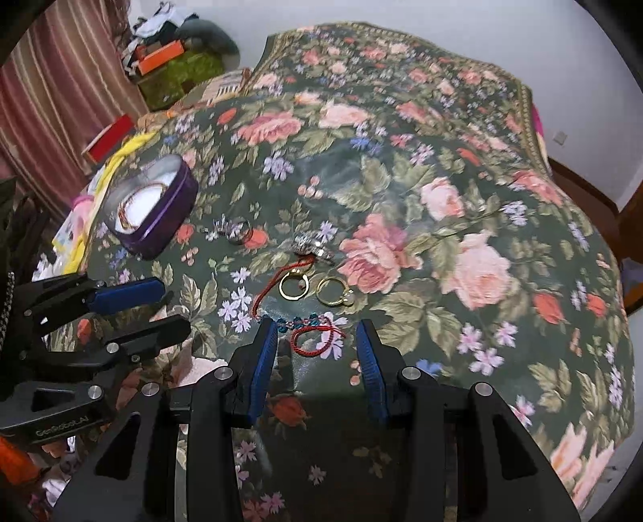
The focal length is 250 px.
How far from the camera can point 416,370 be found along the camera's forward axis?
75 mm

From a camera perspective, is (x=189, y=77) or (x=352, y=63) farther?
(x=189, y=77)

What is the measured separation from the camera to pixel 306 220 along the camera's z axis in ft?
0.562

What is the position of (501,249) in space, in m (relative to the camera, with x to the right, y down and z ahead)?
(0.107, -0.009, 0.111)

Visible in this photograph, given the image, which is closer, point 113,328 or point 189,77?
point 113,328

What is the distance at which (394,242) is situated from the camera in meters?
0.156

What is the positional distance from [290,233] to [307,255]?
0.021 meters

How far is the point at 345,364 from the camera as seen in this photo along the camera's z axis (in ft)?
0.397

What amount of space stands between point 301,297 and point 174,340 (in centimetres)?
7.8

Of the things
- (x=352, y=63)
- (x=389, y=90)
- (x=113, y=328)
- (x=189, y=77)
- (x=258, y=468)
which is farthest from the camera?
(x=189, y=77)

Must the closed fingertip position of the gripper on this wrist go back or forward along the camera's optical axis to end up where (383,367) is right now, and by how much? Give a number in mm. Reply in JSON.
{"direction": "back", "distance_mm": 48}

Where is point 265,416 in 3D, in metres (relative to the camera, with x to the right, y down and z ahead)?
(-0.026, 0.081, 0.114)

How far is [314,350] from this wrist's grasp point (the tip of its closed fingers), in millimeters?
11

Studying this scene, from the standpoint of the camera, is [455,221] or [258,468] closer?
[258,468]

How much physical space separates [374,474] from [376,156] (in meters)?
0.194

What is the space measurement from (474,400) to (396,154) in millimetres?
167

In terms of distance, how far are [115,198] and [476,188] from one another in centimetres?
32.2

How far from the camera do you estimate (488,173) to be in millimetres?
158

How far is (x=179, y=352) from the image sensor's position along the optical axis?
0.132 m

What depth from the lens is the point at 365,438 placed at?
86 mm

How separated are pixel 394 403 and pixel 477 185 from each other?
170 mm

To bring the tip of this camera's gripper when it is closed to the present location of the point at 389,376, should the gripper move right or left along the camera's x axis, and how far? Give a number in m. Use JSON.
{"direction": "right", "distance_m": 0.025}

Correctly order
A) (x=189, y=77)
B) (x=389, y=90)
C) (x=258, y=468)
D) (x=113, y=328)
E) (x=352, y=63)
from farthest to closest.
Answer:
(x=189, y=77) → (x=352, y=63) → (x=389, y=90) → (x=113, y=328) → (x=258, y=468)

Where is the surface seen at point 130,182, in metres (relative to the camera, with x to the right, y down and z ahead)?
(-0.185, -0.084, 0.191)

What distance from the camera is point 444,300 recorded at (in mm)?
116

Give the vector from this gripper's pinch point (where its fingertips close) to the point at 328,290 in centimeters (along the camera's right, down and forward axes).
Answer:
(0.8, -2.1, 2.1)

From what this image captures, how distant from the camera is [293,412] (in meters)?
0.113
